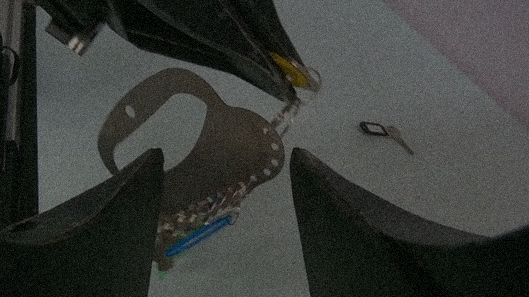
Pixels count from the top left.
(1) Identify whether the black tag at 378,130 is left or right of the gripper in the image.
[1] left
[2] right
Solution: [2] right
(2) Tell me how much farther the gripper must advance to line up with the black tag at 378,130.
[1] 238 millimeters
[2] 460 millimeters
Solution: [1] 238 millimeters
